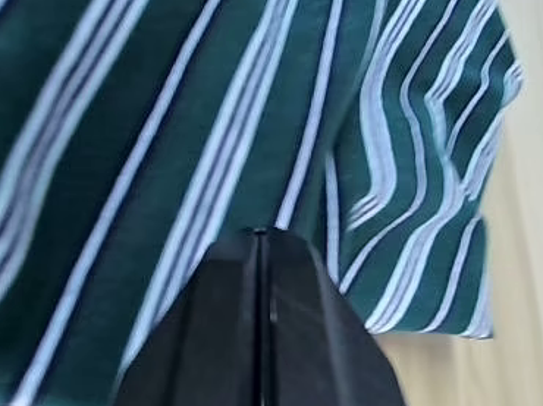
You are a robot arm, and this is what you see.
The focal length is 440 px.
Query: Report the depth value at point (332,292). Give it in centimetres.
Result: 7.1 centimetres.
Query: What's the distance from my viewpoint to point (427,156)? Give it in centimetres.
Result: 21.0 centimetres.
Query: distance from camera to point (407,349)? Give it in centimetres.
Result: 19.2 centimetres.
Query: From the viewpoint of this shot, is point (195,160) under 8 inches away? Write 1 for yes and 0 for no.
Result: 1
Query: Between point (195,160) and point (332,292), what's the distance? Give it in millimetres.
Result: 82 millimetres.
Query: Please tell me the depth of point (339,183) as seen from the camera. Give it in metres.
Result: 0.174 metres.
